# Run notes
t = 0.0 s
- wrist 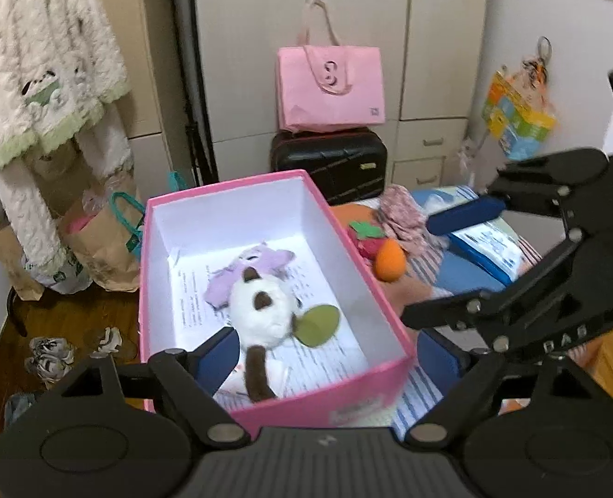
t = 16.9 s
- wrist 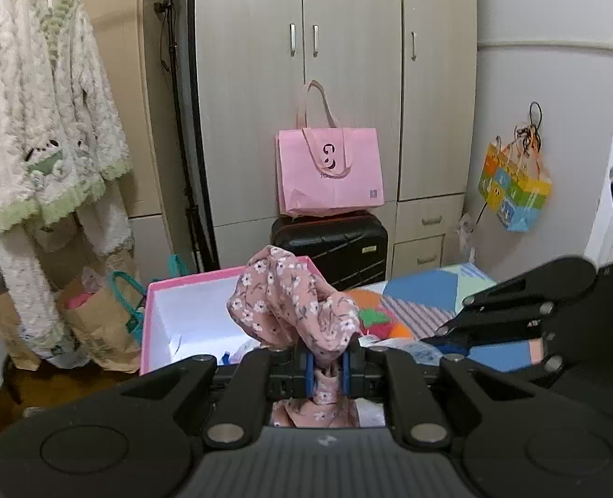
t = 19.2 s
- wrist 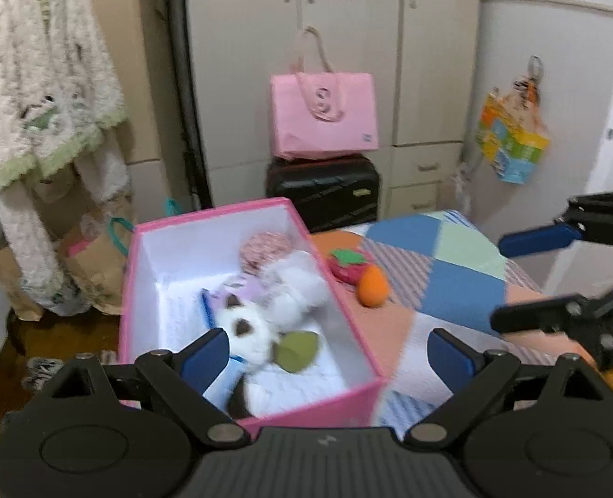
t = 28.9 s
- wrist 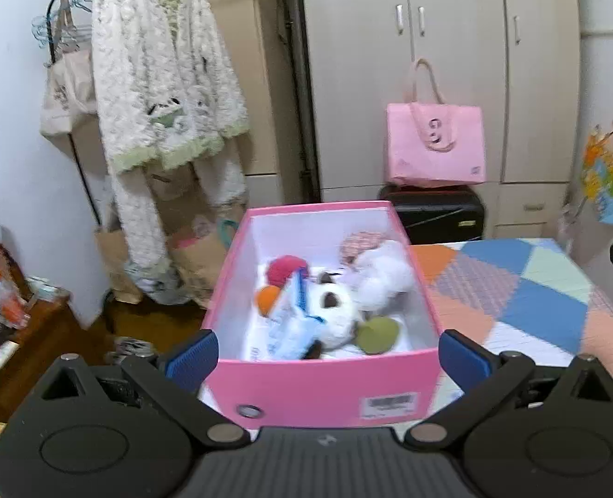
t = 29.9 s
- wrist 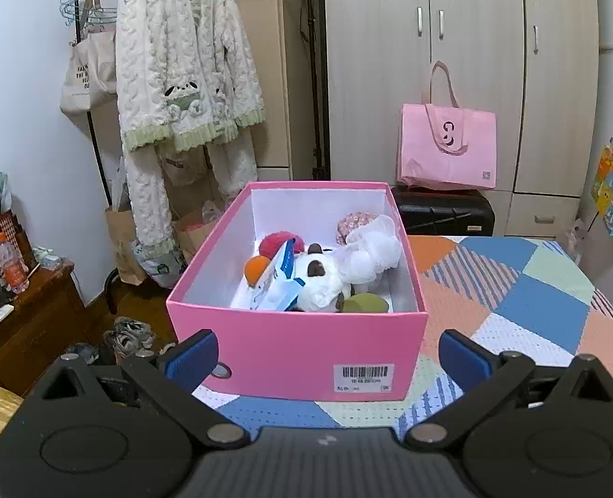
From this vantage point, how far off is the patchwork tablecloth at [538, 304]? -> 386 mm, roughly.
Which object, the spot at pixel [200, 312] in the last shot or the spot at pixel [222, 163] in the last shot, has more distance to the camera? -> Looks like the spot at pixel [222, 163] in the last shot.
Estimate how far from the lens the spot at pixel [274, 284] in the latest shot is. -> It's roughly 324 mm from the lens.
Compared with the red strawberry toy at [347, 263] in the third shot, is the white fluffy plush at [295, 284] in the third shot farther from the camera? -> No
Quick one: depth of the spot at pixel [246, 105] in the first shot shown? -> The spot at pixel [246, 105] in the first shot shown sits about 1049 mm away.
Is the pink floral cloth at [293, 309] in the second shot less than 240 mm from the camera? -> Yes
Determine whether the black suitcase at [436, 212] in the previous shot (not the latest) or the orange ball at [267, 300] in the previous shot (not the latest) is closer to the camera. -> the orange ball
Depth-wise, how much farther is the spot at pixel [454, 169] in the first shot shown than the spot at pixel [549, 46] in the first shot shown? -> That's about 618 mm.
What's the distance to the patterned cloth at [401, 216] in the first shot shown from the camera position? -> Somewhere near 445 mm.
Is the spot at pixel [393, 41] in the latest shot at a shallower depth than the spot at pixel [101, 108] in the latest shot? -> Yes
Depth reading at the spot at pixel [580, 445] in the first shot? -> It's roughly 42 mm from the lens.
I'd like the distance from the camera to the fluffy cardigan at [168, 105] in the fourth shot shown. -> I'd say 842 mm.
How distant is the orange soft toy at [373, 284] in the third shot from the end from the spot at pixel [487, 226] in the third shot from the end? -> Around 1086 mm.
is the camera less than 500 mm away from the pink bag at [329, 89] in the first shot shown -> No
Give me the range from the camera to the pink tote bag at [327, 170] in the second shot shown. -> That's 1038 mm.
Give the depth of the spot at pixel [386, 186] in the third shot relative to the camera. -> 1375 mm or so.
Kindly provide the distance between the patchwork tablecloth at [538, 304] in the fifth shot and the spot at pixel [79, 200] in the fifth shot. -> Approximately 1552 mm.
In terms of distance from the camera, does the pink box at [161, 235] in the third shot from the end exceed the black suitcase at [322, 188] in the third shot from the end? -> No
